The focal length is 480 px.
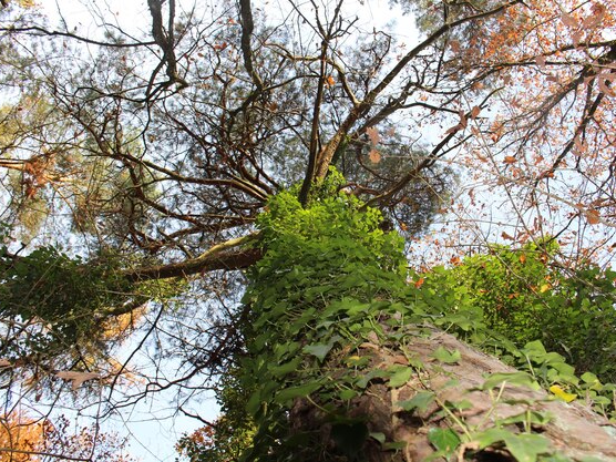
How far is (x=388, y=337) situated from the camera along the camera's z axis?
1.54m

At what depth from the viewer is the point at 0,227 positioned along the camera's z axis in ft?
13.1

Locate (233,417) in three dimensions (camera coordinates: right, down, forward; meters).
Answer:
(-0.61, 1.51, 3.89)

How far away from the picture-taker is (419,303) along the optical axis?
81.0 inches

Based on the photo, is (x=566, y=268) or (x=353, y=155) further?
(x=353, y=155)

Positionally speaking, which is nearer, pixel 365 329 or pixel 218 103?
pixel 365 329

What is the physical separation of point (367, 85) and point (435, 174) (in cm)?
151

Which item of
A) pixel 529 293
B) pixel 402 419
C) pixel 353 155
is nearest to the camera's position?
pixel 402 419

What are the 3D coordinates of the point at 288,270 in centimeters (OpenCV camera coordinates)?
(-10, 22, 258)

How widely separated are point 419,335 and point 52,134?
3940 mm

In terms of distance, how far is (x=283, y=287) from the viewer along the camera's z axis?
2.36m

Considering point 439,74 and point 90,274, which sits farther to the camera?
point 439,74

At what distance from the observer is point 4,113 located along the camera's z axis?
503cm

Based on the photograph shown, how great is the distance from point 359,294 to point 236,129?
385cm

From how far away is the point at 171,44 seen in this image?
4.41 meters

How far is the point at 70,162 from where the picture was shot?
4.40 meters

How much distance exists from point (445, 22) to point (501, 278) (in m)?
2.32

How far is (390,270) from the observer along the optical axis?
9.21ft

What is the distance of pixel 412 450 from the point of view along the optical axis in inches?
39.2

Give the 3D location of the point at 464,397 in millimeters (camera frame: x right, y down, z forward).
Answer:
(342, 362, 1038)

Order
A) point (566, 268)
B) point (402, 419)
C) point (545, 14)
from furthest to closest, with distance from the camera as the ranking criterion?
point (545, 14)
point (566, 268)
point (402, 419)

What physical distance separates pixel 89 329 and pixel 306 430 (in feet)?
10.2

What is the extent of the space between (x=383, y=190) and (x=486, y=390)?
472 cm
